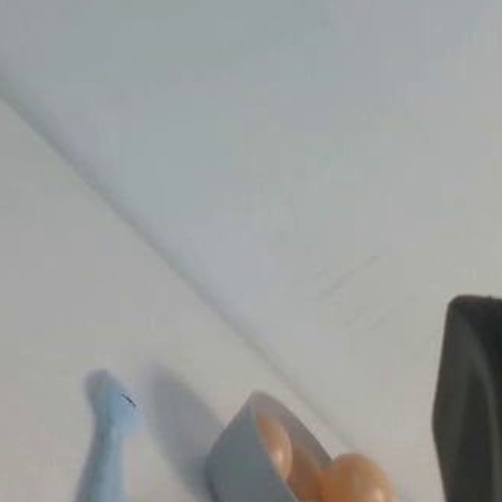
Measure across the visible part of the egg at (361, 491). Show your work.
Actual size ≈ 4.5 cm
Edges: (321, 491), (394, 491)
Size in the image = 394 - 321 = 73 px
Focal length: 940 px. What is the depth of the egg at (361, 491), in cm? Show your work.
Distance from the camera = focal length · actual size / size in the image = 940 · 4.5 / 73 = 57.9 cm
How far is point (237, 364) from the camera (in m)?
0.79
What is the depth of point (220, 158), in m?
0.81
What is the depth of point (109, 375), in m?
0.56
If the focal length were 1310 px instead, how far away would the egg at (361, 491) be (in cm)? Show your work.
Distance from the camera = focal length · actual size / size in the image = 1310 · 4.5 / 73 = 80.8 cm
